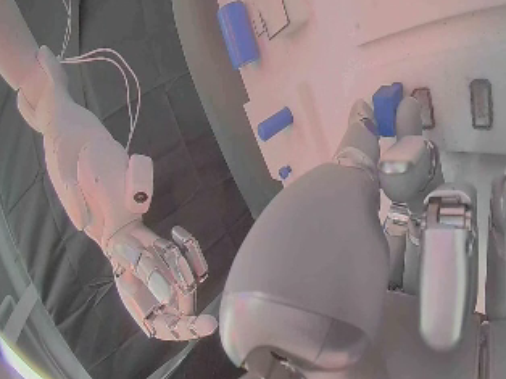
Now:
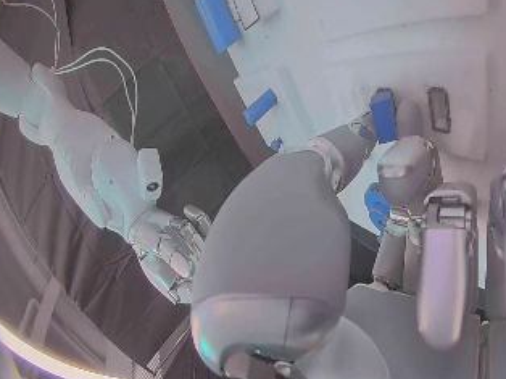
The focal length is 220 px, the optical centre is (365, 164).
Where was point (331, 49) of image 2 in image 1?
[363, 56]
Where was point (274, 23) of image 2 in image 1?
[300, 35]
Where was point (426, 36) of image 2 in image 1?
[467, 32]
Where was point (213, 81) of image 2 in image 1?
[219, 112]
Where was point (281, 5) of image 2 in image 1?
[311, 14]
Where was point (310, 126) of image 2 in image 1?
[326, 148]
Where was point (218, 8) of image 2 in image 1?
[240, 21]
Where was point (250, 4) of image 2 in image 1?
[282, 8]
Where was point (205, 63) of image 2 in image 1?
[212, 92]
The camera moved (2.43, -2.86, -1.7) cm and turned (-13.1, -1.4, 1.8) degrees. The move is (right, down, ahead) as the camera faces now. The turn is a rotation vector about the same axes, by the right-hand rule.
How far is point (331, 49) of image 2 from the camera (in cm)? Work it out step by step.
In image 1: (363, 56)
Lens distortion: too large to triangulate
Estimated depth ≈ 15.2 cm
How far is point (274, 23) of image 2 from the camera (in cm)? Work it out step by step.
In image 1: (300, 35)
Lens distortion: too large to triangulate
Estimated depth ≈ 17.6 cm
